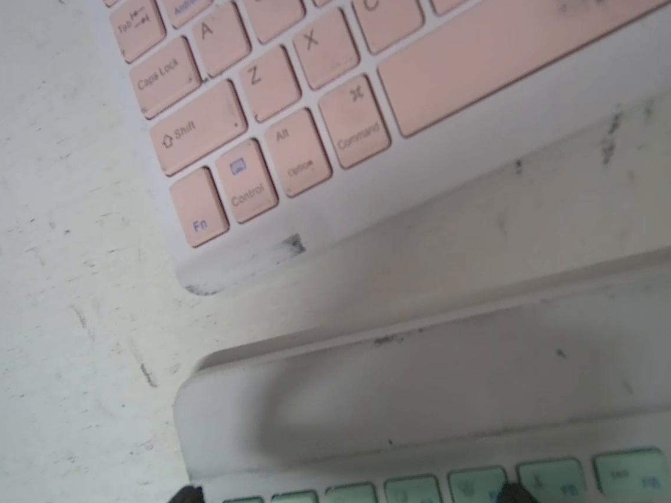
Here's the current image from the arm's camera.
**how about the spot at pixel (23,323), is it farther than 300 mm from the camera
(yes/no)**
No

**What distance separates the spot at pixel (386,86) from the spot at pixel (23,323) in mm? A rough figure will do.**
154 mm

**Order the spot at pixel (654,389) and the spot at pixel (168,76) by distance to the camera: which is closest?**
The spot at pixel (654,389)

**Between the spot at pixel (386,86) and the spot at pixel (173,472), which is nearer the lens?**
The spot at pixel (386,86)

**Estimate how far from the lens the spot at pixel (407,94) is. In mm, please. A rough figure will do.**
108 mm

**distance from camera to the spot at pixel (285,303) in mm? A rough figure will do.**
123 mm

